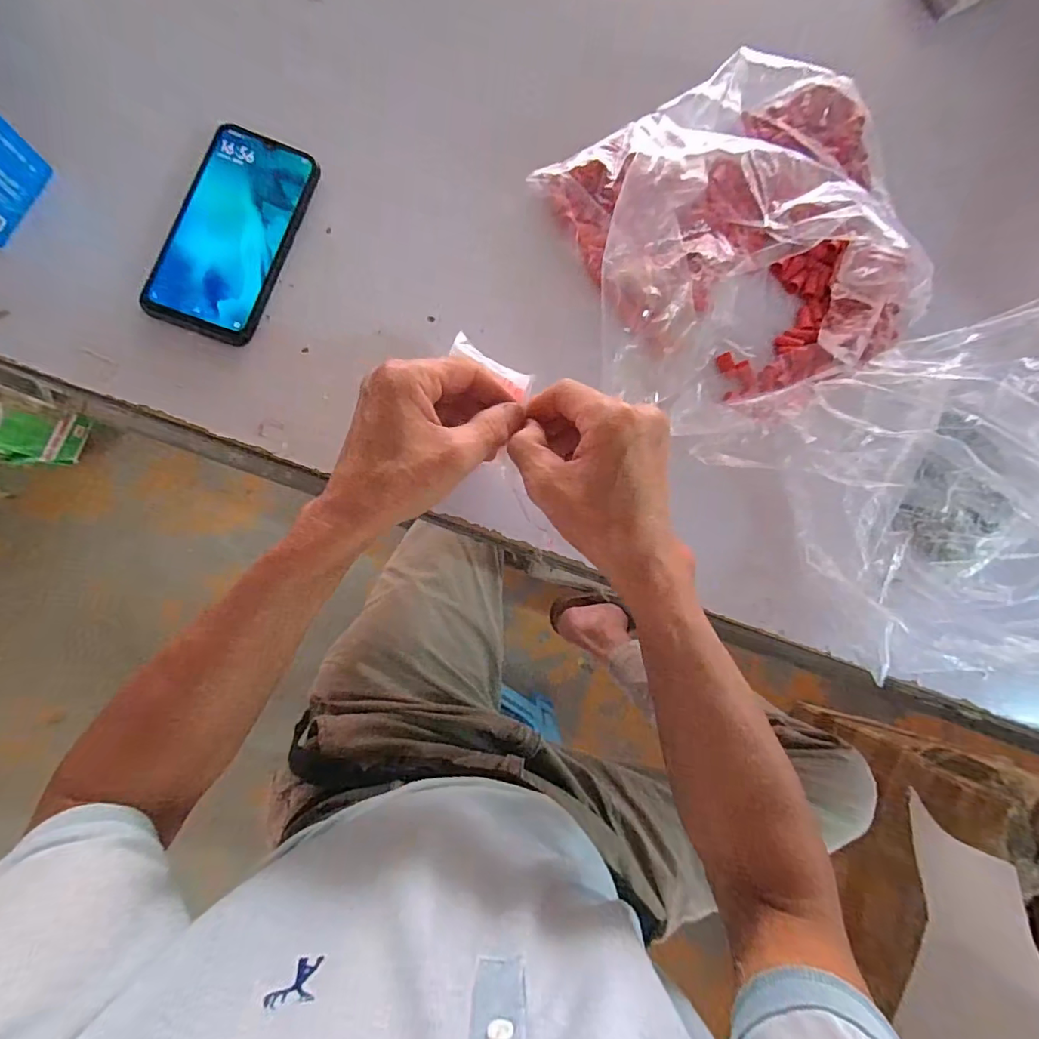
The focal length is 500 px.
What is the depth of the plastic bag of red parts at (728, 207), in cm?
39.3
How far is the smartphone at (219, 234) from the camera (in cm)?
37.3
